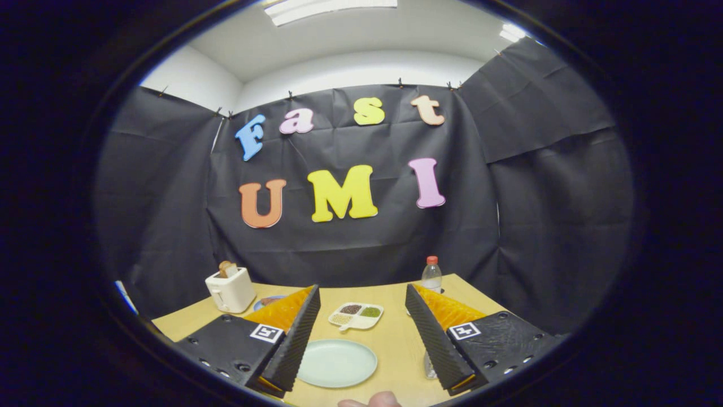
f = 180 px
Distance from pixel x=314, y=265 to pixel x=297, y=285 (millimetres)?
About 184 millimetres.

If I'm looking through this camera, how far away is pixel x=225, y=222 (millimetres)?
About 828 millimetres.

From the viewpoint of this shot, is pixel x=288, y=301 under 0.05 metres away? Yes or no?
No.

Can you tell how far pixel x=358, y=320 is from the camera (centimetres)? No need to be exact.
About 47 centimetres.

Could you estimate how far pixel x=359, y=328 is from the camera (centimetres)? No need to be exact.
About 42 centimetres.

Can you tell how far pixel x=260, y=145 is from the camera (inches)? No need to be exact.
About 34 inches.

